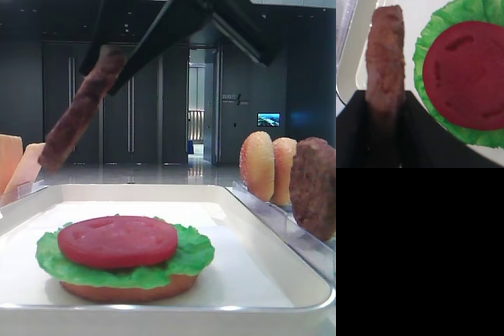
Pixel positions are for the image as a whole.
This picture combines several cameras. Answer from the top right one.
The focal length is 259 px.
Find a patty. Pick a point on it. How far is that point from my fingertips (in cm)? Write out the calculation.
Where the fingertips would meet: at (382, 107), depth ≈ 12.2 cm
Patty: at (385, 48), depth ≈ 10.4 cm
Forward = object depth - fingertip depth = 10.4 - 12.2 = -1.8 cm
Right of the fingertips ≈ 0.1 cm
Down from the fingertips ≈ -2.7 cm
Distance = √(forward² + right² + down²) = √((-1.8)² + 0.1² + (-2.7)²) = 3.2 cm
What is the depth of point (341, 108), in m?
0.32
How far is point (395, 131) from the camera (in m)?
0.10
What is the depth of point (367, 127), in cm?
10.2
